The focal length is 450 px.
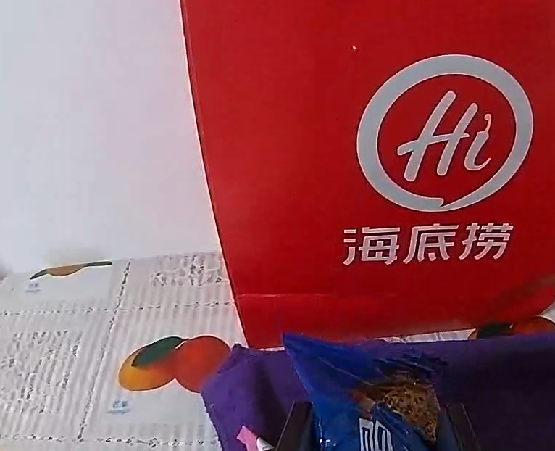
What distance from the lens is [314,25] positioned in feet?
0.532

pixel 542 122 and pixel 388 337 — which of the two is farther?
pixel 388 337

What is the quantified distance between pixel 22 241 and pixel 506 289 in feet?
1.366

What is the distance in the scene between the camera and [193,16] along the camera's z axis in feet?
0.529

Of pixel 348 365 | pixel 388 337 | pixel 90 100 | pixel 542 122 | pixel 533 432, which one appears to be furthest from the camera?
pixel 90 100

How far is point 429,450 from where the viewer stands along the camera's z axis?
9.8cm

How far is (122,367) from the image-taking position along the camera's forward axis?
0.291 metres

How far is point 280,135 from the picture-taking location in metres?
0.195

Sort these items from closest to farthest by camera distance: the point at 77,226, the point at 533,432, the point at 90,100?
the point at 533,432 < the point at 90,100 < the point at 77,226

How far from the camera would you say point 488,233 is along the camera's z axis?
226 mm

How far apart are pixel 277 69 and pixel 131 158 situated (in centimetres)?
19.9

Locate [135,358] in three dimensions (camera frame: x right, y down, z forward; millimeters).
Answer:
(-105, 89, 297)

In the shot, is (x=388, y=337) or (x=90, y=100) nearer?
(x=388, y=337)

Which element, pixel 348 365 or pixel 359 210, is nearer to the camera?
pixel 348 365

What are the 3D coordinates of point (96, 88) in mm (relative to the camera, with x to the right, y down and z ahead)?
(-139, -105, 305)

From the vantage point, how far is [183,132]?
12.86 inches

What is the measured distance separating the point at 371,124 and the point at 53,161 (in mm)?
272

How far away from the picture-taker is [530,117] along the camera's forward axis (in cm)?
18.0

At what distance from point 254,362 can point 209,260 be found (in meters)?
0.150

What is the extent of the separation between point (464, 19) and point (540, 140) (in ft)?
0.246

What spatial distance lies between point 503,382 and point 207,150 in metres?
0.213

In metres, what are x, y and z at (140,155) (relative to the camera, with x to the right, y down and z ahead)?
(-0.109, -0.057, 0.337)

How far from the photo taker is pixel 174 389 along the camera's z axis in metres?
0.272
